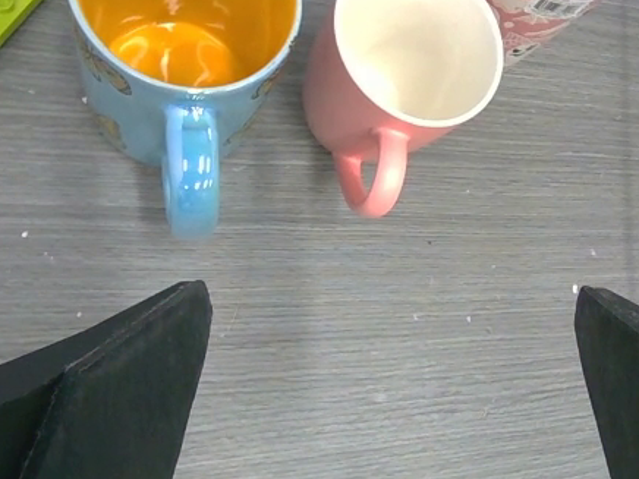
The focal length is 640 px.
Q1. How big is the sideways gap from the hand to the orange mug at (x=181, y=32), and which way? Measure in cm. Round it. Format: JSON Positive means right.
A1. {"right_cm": -11}

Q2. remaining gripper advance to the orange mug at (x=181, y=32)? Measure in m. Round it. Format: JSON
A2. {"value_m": 0.21}

